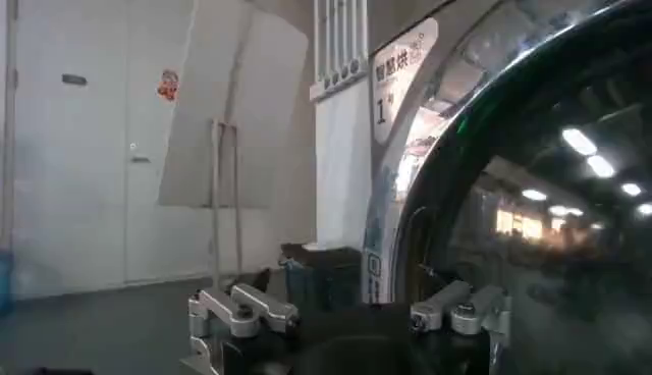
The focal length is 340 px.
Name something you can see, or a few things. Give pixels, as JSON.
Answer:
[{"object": "curved glass", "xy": [540, 204]}]

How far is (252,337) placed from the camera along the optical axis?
0.562 feet
